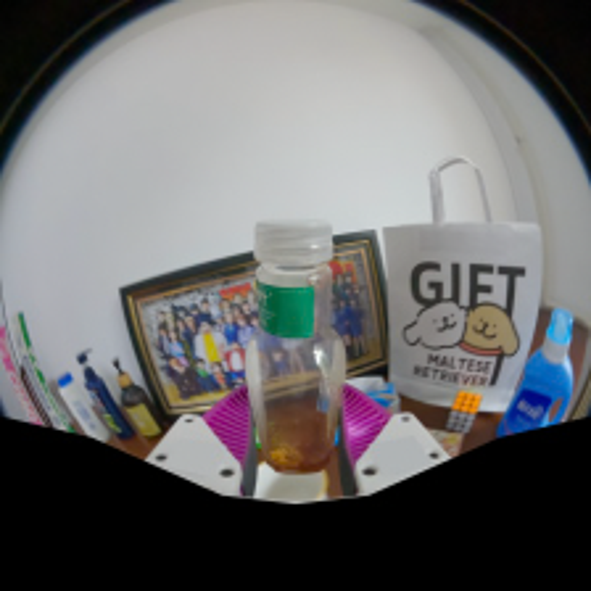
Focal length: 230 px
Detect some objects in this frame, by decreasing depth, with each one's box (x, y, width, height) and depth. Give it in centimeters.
1. framed group photo: [121, 232, 267, 185]; 45.5 cm
2. white gift bag: [383, 158, 158, 254]; 29.6 cm
3. rubik's cube: [446, 390, 37, 43]; 27.3 cm

